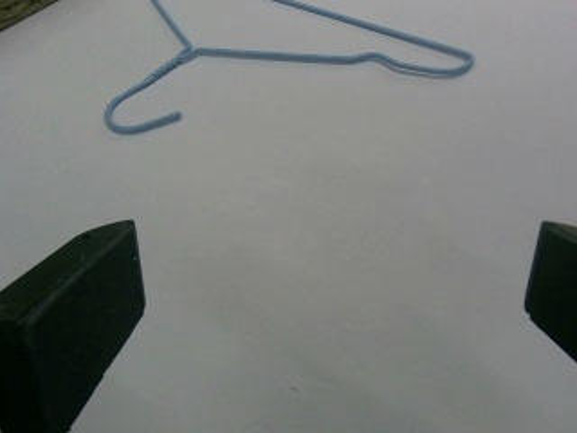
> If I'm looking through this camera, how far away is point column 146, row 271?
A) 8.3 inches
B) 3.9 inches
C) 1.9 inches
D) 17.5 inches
A) 8.3 inches
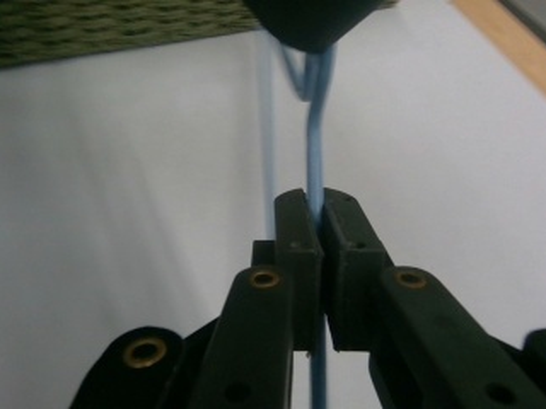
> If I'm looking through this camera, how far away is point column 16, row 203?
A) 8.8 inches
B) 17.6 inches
A) 8.8 inches
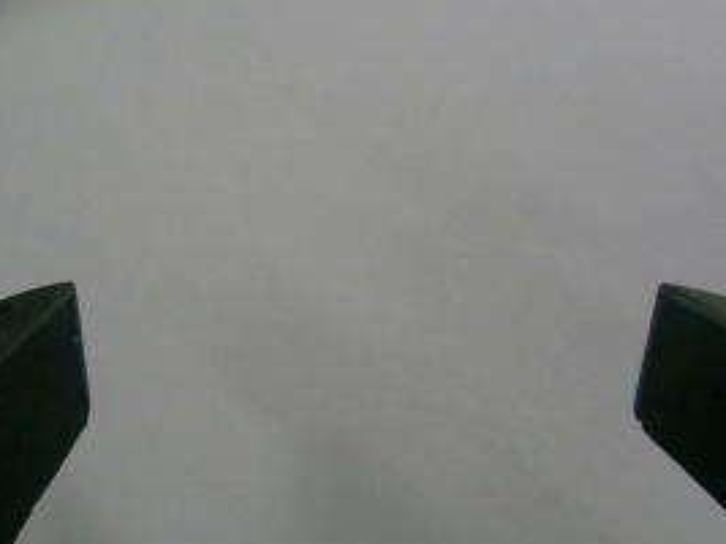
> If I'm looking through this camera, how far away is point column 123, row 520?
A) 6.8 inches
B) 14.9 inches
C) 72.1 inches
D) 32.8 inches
A) 6.8 inches
